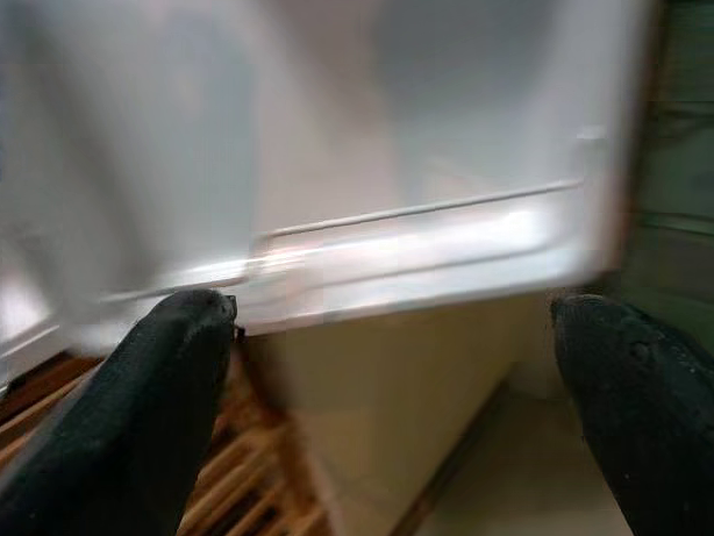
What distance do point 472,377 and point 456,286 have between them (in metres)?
0.61

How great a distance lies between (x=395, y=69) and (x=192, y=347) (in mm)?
225

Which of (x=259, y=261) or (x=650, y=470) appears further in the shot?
(x=259, y=261)

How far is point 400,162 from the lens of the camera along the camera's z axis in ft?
0.94

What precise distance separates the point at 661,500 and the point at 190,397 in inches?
2.90

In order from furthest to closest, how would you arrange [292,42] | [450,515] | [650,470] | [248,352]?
[450,515] → [248,352] → [292,42] → [650,470]

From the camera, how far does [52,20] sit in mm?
258

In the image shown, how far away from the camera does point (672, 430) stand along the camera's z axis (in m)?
0.07

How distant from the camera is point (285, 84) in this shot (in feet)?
0.88

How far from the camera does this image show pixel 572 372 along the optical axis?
0.306 ft

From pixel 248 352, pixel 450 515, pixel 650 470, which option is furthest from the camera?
pixel 450 515

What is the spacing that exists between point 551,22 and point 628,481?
0.22 meters

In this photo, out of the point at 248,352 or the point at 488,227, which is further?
the point at 248,352

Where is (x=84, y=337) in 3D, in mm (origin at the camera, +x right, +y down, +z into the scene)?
(-178, 46, 309)

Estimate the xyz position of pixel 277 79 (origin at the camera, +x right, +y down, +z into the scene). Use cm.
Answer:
(-4.5, -10.7, 26.6)

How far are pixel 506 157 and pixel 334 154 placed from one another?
0.337 feet

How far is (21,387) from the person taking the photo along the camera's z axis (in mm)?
377

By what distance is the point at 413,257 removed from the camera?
0.30 metres

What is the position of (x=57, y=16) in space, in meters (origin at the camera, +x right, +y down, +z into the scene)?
(-0.163, -0.137, 0.256)

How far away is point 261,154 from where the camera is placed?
28.8 cm

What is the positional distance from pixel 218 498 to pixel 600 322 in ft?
1.86

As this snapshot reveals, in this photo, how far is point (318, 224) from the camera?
0.31 m

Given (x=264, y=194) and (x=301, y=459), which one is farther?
(x=301, y=459)
